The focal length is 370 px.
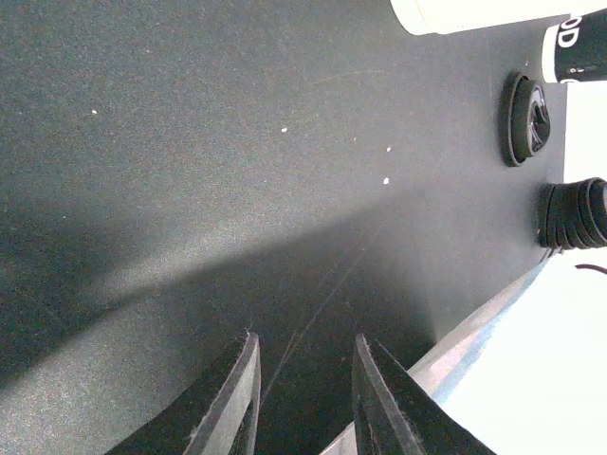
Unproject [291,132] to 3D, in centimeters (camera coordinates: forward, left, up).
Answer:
(15.2, 0.5, 4.0)

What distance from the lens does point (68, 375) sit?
3.97 inches

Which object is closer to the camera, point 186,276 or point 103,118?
point 103,118

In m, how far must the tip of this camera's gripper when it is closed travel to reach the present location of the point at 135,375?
0.058

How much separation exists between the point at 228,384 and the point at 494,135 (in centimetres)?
33.8

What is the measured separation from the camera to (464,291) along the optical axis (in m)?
0.313

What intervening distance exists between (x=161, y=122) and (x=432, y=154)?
184 mm

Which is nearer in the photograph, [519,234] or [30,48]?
[30,48]

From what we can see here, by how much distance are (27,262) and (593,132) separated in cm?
72.4

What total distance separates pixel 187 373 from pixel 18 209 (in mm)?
73

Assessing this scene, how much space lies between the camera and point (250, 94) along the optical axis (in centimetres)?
13.5

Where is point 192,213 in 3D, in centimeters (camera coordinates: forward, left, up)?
(12.3, 3.7, 0.5)

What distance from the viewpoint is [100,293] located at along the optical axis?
105mm

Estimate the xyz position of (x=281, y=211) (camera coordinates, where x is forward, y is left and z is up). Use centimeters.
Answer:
(15.2, 0.9, 0.7)

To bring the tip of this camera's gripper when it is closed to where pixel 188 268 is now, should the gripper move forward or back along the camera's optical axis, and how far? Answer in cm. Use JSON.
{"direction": "forward", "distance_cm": 2.9}

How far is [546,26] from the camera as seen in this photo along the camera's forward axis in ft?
1.367

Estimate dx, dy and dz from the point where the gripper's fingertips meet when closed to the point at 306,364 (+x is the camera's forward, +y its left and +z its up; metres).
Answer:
(0.078, -0.001, -0.030)

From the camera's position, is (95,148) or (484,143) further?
(484,143)

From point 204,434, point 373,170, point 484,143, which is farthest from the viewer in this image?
point 484,143

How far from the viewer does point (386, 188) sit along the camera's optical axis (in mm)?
208

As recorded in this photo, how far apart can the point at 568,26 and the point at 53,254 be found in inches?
20.48

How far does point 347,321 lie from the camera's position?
0.637 ft

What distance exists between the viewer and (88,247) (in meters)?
0.101

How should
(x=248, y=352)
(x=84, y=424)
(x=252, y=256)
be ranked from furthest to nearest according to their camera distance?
1. (x=252, y=256)
2. (x=84, y=424)
3. (x=248, y=352)

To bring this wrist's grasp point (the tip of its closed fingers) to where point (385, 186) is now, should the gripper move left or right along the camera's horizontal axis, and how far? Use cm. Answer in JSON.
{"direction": "right", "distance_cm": 4.4}

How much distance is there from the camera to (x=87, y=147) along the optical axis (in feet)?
0.323

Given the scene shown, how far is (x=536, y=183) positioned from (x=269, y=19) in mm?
437
